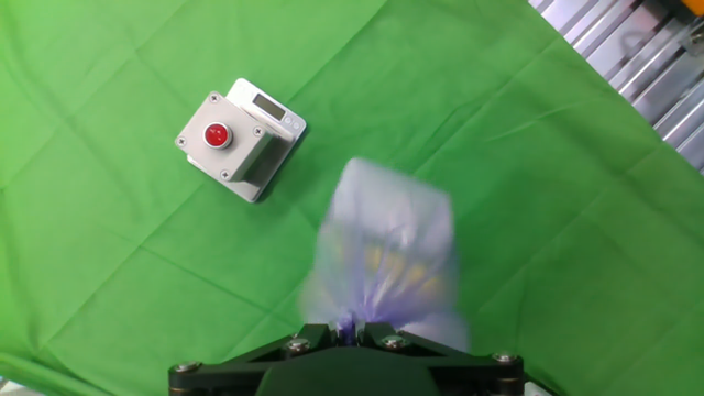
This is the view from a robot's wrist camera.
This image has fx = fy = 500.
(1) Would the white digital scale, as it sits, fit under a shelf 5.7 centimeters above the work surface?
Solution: no
